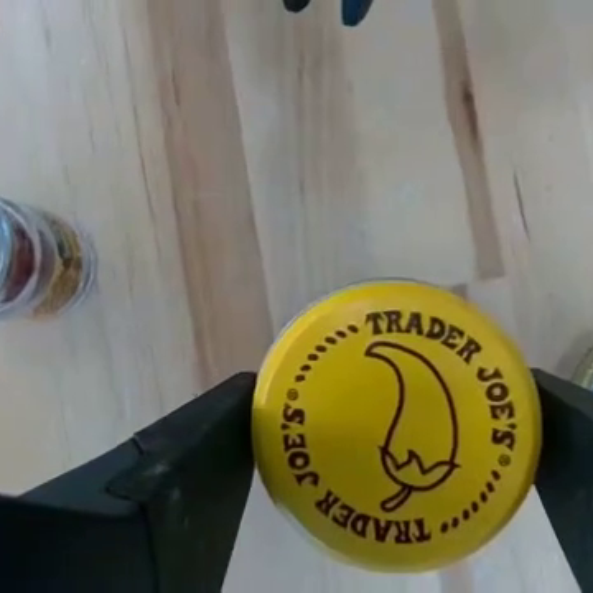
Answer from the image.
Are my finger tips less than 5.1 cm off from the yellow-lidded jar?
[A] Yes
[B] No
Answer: A
